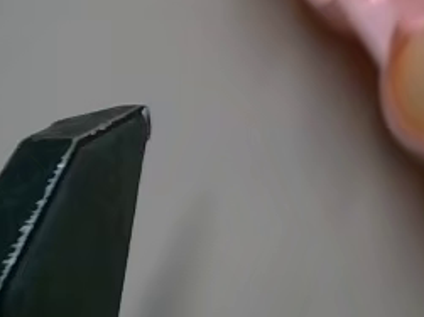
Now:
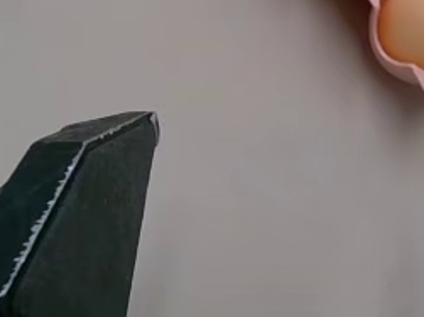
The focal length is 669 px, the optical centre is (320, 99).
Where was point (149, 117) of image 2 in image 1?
on the gripper
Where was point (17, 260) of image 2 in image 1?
on the gripper
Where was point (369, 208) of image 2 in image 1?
out of view
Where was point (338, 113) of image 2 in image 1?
out of view
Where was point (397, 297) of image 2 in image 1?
out of view
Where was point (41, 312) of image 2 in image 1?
on the gripper
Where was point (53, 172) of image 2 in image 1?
on the gripper
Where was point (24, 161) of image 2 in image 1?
on the gripper
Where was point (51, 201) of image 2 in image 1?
on the gripper
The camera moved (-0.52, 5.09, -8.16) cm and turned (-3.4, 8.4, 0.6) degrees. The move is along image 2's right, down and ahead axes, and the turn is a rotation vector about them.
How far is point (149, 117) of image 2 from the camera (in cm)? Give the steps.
Match in image 1: it moves with the camera, so can't triangulate
Depth by eye ≈ 10.3 cm
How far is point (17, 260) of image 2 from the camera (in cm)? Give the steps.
Match in image 1: it moves with the camera, so can't triangulate
Depth by eye ≈ 5.9 cm
